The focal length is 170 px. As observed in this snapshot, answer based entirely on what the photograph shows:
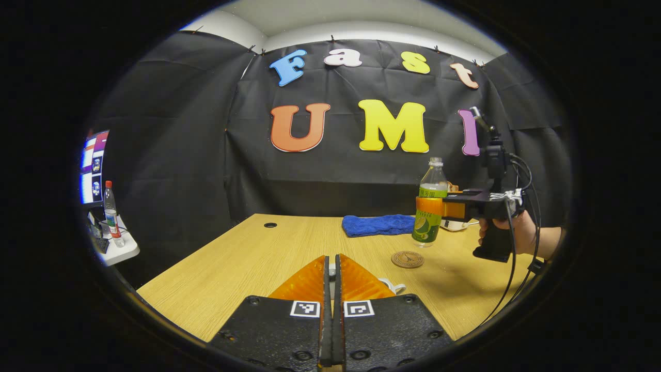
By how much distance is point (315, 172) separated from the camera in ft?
2.503

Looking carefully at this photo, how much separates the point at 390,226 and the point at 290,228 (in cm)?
38.6

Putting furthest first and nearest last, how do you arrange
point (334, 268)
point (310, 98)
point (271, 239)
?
point (310, 98)
point (271, 239)
point (334, 268)

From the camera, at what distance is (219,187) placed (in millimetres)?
745

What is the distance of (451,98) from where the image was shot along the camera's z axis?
63.2cm

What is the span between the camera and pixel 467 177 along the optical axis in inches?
26.03

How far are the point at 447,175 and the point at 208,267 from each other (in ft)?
3.356

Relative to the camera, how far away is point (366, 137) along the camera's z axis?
28.93 inches

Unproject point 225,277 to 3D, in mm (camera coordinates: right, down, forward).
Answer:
(-230, 219, 262)

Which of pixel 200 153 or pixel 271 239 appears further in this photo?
pixel 200 153

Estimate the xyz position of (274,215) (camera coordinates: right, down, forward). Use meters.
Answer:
(-0.270, 0.143, 0.764)

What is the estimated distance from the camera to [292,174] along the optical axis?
2.541ft

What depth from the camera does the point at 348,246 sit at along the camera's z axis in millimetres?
474

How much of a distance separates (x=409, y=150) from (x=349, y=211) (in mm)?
441

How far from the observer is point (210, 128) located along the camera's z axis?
2.140 feet

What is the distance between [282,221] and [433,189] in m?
0.601

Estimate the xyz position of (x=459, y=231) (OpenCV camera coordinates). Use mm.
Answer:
(527, 190, 495)

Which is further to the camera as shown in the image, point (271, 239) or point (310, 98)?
point (310, 98)

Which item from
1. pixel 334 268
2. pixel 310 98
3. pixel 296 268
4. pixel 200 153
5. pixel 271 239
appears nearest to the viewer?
pixel 334 268

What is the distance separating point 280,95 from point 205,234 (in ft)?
3.178

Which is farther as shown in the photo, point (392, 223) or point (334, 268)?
point (392, 223)

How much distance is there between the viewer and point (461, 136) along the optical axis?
2.084 ft

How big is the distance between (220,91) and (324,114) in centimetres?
66.6
